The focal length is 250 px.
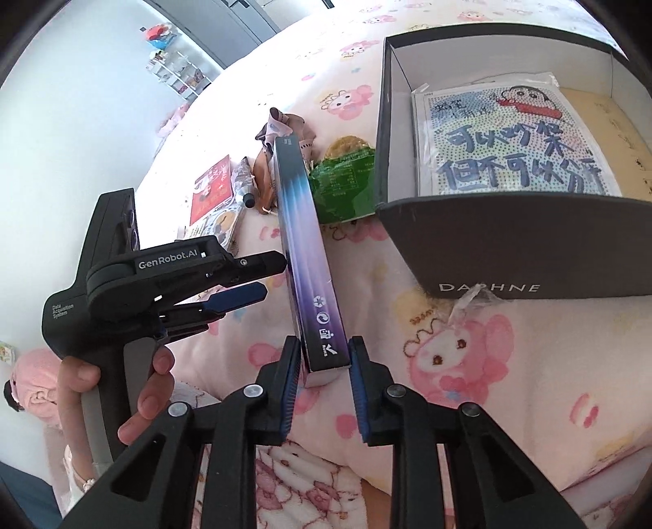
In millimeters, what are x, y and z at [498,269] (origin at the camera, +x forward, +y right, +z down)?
(112, 96, -5)

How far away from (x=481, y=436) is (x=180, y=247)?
0.508 ft

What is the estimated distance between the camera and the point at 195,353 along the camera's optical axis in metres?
0.254

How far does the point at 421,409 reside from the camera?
2.60 inches

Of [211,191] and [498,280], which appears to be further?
[211,191]

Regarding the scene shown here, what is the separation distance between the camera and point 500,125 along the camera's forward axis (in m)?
0.138

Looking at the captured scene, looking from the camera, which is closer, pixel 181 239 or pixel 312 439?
pixel 312 439

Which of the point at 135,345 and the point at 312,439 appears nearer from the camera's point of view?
the point at 135,345

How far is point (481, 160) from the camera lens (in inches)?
5.59

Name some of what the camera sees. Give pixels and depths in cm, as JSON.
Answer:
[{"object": "black screen protector box", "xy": [303, 252], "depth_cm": 13.6}, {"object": "green snack packet", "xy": [342, 187], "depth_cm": 21.2}, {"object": "black container box", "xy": [521, 240], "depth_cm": 8.4}, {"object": "cartoon sheet", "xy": [509, 142], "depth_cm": 13.1}]

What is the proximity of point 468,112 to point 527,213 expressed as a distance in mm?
161

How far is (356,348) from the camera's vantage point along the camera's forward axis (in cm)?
10.7

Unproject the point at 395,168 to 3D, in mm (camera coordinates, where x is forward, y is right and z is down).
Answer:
(110, 36, -53)

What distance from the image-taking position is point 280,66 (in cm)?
46.8

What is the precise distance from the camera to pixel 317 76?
1.173 feet

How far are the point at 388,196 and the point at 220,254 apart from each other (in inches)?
3.72

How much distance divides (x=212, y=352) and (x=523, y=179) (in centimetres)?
32.0

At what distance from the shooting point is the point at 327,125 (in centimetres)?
28.9
